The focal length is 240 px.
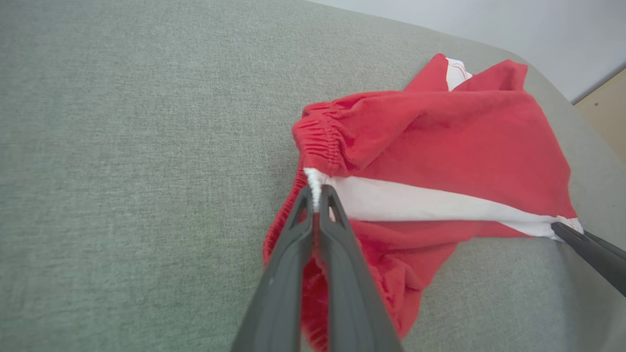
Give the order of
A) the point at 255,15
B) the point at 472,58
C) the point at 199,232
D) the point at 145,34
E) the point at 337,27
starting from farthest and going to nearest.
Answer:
the point at 472,58, the point at 337,27, the point at 255,15, the point at 145,34, the point at 199,232

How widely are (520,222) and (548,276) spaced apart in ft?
0.189

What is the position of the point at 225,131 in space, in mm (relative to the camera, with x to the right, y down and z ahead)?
(-59, -37, 158)

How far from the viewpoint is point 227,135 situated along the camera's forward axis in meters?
0.157

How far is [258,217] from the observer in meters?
0.140

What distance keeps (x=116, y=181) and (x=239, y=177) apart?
65 millimetres

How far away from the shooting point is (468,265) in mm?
173

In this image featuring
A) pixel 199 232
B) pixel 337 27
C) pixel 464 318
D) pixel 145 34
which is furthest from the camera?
pixel 337 27

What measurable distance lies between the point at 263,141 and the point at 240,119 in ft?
0.078

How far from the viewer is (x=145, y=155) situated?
0.136m

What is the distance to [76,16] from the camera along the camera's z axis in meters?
0.176

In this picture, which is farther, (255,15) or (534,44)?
(534,44)

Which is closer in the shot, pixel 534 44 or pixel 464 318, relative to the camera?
pixel 464 318

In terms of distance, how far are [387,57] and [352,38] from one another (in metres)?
0.046

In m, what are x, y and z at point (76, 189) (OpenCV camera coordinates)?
(-0.125, 0.002, 0.118)

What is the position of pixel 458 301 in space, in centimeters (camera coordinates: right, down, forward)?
(10.0, 8.0, 16.1)

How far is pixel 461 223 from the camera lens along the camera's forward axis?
172 mm

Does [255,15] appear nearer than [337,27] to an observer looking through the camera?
Yes

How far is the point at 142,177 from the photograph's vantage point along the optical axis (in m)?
0.130

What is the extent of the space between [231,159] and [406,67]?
0.234 m

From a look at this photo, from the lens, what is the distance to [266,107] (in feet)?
0.583

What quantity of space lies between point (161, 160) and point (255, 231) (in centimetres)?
6.9

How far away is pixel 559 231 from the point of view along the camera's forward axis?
0.680 ft
